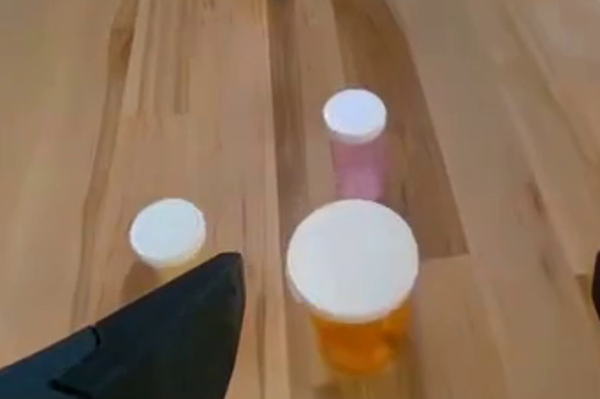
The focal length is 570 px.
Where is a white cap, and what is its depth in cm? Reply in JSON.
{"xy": [352, 245], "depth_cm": 19.5}
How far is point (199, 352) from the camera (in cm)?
8.5
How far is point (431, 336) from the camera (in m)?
0.243
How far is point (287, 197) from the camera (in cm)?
28.8
